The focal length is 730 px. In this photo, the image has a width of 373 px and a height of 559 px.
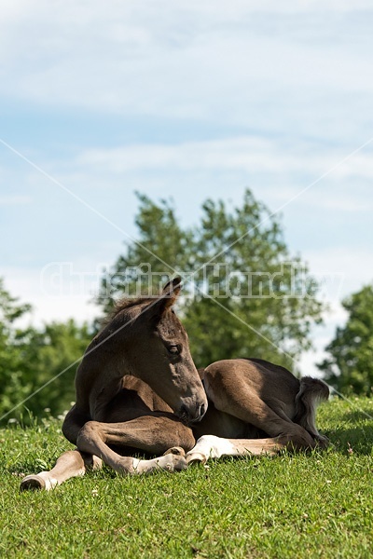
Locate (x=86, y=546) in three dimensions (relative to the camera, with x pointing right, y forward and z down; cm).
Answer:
(-72, 521, 191)

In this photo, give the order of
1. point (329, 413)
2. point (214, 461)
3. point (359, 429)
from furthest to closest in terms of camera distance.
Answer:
point (329, 413)
point (359, 429)
point (214, 461)

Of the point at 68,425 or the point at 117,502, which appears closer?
the point at 117,502

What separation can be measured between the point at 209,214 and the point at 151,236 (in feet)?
13.4

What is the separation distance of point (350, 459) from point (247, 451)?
40.7 inches

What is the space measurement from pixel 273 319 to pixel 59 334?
88.4ft

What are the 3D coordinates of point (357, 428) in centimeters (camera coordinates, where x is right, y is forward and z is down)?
(219, 930, 190)

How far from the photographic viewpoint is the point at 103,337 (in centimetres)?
793

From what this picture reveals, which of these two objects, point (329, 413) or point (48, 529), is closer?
point (48, 529)

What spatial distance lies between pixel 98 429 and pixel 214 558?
2.66 meters

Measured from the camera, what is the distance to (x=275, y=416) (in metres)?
7.97

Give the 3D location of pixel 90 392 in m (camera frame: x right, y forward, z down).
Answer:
(-1.05, 8.00, 1.25)

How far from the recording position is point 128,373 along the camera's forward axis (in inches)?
306

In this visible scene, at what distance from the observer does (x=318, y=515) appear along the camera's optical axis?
5.55 m

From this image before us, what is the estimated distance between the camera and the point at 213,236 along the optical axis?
47.8m

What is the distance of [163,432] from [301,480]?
160cm

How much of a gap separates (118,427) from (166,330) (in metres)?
1.11

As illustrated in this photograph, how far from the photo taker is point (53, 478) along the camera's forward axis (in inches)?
269

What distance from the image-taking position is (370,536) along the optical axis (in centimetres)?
512

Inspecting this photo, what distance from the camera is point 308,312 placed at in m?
46.2

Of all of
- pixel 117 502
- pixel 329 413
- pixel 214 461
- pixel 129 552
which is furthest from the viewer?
pixel 329 413

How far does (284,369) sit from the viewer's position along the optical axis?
29.5 feet

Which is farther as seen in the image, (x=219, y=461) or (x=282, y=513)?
(x=219, y=461)
